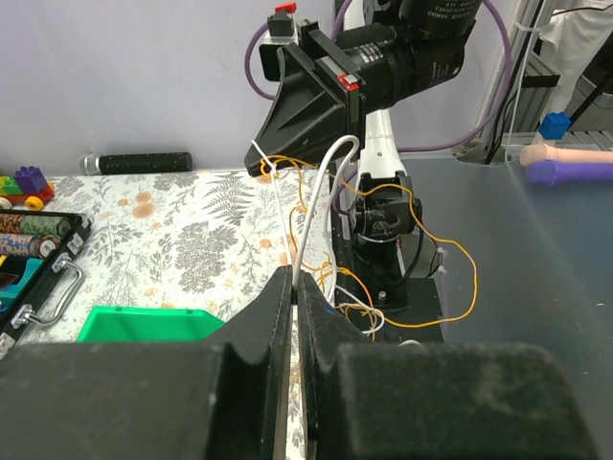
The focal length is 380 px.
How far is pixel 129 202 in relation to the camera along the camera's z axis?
2.326ft

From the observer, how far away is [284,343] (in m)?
0.077

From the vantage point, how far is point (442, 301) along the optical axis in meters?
0.532

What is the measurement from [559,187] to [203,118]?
68.5 cm

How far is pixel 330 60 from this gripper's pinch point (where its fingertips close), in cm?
19.4

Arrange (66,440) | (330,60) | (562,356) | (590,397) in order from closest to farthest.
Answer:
(66,440) → (330,60) → (590,397) → (562,356)

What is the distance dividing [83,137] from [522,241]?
846 millimetres

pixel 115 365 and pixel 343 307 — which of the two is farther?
pixel 343 307

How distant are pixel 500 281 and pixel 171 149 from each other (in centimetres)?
66.0

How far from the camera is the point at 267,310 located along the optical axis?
0.097m

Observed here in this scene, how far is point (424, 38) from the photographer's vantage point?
287 millimetres

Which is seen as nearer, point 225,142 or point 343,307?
point 343,307

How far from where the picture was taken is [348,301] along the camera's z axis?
0.535 metres

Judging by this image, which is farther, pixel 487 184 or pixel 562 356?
pixel 487 184

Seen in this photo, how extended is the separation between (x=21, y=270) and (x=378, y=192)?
1.797 feet

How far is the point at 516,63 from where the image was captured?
0.619 m

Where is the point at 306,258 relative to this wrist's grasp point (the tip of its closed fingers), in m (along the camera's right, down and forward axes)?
(0.013, 0.021, 0.446)

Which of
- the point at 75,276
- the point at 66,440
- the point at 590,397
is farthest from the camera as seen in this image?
the point at 75,276

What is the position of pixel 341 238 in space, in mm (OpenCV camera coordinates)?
(69, 8, 616)

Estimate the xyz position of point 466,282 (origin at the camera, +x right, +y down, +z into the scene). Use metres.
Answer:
(0.248, 0.072, 0.551)

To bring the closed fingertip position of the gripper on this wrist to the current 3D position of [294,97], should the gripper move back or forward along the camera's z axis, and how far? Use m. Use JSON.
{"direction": "forward", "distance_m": 0.144}

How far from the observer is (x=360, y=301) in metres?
0.529

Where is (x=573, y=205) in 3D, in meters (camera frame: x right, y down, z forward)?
(0.481, -0.049, 0.651)

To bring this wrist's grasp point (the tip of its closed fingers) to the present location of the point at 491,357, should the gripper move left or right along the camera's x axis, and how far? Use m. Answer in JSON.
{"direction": "right", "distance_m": 0.018}

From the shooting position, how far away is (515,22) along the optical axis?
0.589 m

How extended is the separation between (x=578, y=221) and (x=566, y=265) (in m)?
0.112

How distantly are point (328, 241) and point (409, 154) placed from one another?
12.03 inches
